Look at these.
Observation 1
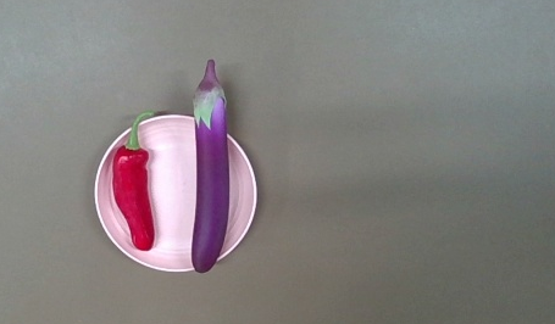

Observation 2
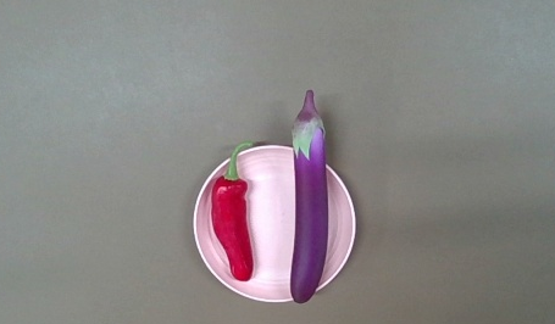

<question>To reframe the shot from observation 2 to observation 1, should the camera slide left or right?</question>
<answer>Right</answer>
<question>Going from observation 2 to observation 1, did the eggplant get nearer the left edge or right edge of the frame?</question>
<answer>Left edge</answer>
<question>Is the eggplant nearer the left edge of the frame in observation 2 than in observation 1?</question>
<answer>No</answer>
